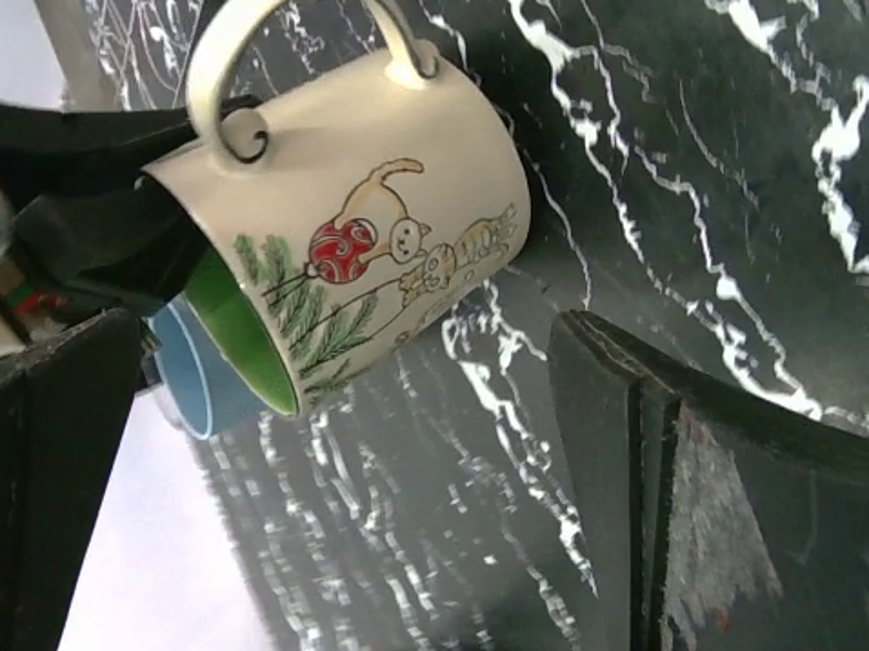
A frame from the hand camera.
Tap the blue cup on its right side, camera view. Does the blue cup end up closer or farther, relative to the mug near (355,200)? Farther.
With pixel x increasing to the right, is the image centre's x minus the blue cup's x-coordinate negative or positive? Positive.
